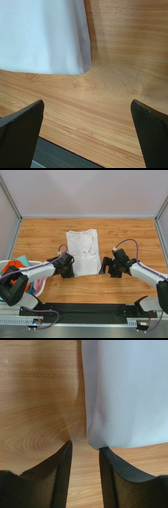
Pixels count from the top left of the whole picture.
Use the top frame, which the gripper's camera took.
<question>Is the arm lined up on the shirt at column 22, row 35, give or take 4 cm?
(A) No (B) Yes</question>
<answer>A</answer>
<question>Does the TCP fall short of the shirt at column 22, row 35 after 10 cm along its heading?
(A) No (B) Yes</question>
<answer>A</answer>
